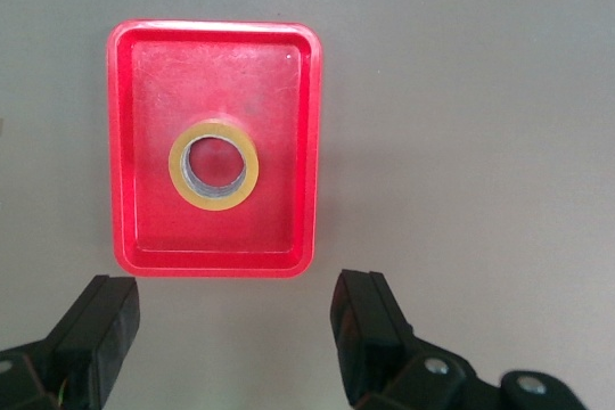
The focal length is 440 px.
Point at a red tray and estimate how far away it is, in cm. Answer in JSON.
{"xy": [230, 89], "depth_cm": 57.8}
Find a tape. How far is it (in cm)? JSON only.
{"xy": [207, 197], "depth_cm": 55.0}
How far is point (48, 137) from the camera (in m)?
0.582
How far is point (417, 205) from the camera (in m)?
0.611
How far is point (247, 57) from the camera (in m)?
0.571
